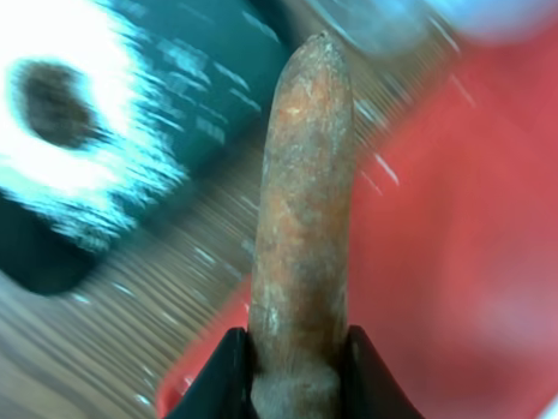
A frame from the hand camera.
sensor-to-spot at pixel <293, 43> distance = 203 millimetres
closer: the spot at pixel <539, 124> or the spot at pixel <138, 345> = the spot at pixel <539, 124>
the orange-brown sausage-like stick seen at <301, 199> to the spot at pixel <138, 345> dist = 222 millimetres
